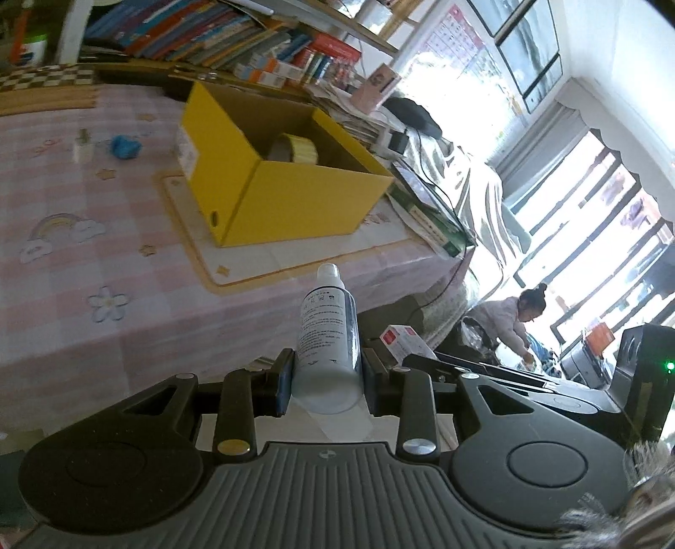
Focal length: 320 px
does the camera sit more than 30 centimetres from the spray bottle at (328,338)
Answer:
nope
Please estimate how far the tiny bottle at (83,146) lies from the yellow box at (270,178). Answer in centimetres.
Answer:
My estimate is 26.3 centimetres.
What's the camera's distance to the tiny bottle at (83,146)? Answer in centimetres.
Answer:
Depth: 28.4 centimetres.
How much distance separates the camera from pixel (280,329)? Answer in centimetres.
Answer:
I'd say 41.5 centimetres.
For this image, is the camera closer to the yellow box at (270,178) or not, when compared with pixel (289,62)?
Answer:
yep
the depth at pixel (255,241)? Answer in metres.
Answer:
Roughly 0.368 metres.
